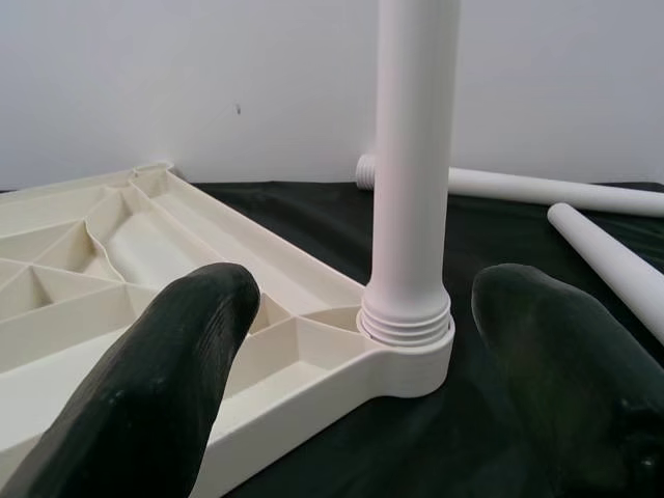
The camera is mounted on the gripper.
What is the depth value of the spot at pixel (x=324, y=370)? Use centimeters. about 25.0 cm
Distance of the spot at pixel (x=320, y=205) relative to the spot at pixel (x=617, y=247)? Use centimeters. about 31.3 cm
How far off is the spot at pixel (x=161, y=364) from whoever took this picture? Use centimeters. about 6.0 cm
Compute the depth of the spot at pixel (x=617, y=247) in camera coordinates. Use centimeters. about 35.1 cm
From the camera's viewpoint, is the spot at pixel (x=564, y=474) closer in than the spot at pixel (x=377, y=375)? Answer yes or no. yes
